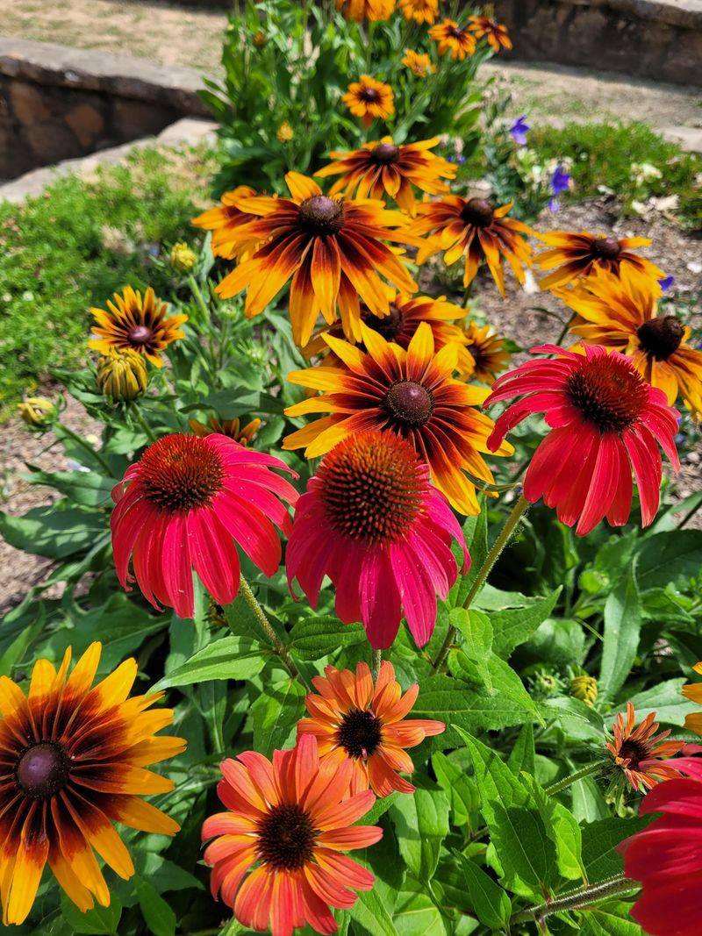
Input: What does the green leaf at x=619, y=636 measure across? Tell me briefly.
Output: Close to 2.2 cm.
Input: What does the plant stem at x=486, y=571 measure across? Tell me briefly.
Output: Close to 0.4 cm.
Input: What does the pink coneflower at x=376, y=536 measure across? Tell me briefly.
Output: Close to 8.1 cm.
Input: What does the dark cone center of coneflower at x=372, y=488 measure across? Tell me briefly.
Output: Close to 4.0 cm.
Input: Next: overall length of the orange coneflower at x=401, y=408. Tell me briefly.
Output: Roughly 10.6 cm at its longest.
Input: What distance is the dark cone center of coneflower at x=372, y=488 from the camera at? Tell me briefly.
Output: 28.1 cm.
